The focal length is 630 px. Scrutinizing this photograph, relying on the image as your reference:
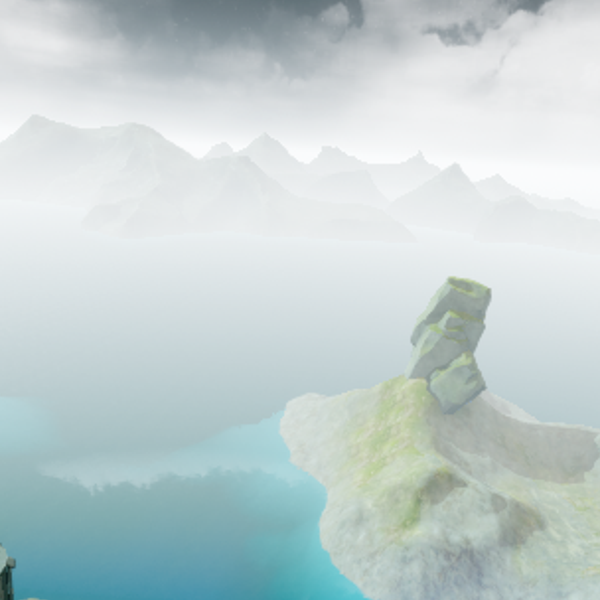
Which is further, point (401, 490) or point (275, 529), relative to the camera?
point (275, 529)

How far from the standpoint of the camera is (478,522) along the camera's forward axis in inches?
2573

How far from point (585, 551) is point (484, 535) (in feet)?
37.0

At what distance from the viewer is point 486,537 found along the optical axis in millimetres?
63914

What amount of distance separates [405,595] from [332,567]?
8.90 metres

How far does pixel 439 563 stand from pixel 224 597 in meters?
23.4

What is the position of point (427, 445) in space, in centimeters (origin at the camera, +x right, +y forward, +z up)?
(1618, 7680, -1868)

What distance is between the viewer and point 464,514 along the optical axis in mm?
66115

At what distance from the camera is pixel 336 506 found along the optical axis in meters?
73.2

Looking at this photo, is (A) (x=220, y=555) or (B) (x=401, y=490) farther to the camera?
(A) (x=220, y=555)

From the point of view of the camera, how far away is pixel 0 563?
40923 millimetres

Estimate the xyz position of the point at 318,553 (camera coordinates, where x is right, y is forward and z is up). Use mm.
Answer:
(2326, 67956, -28555)

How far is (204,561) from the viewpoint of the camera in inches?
2931

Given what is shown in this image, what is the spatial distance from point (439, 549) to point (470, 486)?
32.2 feet

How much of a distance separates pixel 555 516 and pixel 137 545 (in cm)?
5148

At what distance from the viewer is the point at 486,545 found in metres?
63.3

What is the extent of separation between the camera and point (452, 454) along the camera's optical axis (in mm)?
77525

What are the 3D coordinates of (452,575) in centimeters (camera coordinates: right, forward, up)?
(1540, 6004, -2779)

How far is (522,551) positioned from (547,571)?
10.6 feet

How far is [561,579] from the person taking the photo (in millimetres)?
59551
